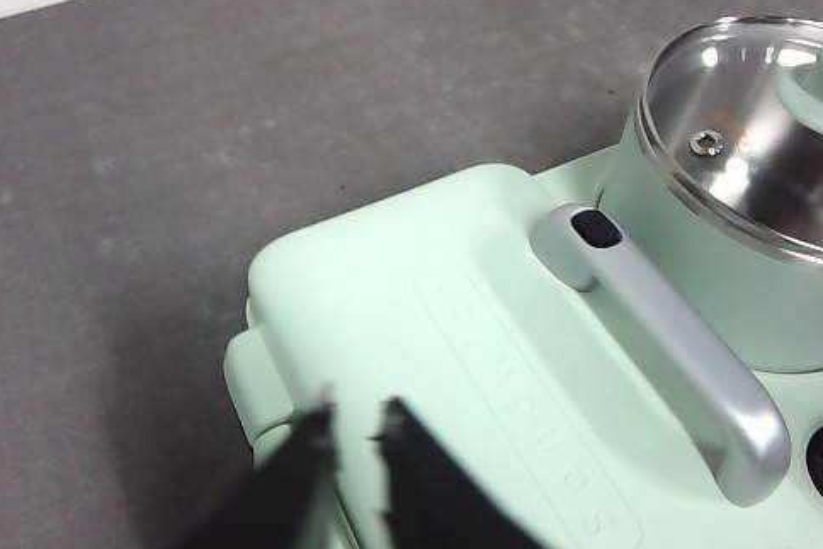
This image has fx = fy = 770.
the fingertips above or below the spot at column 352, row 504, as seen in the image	above
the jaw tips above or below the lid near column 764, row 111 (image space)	below
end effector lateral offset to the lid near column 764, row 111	18.9 cm to the right
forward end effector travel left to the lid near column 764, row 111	25.8 cm
